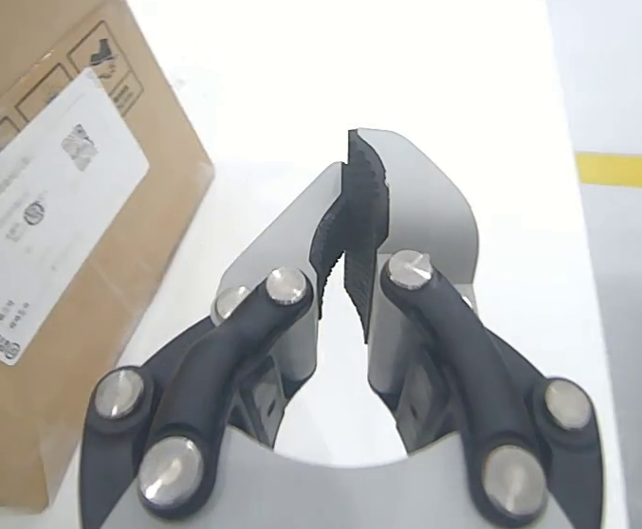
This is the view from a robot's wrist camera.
Along the viewing axis, the spot at (284,125) lies beyond the spot at (194,381) by 316 millimeters.
Judging by eye, the spot at (466,413) is 70 millimeters from the camera.
The distance between the lens and the spot at (153,260) is 322 millimeters.
The estimated depth of the spot at (588,465) from the camera is 68 millimeters.
Taking depth into account, the spot at (153,260) and the spot at (282,206) are 96 millimeters apart.
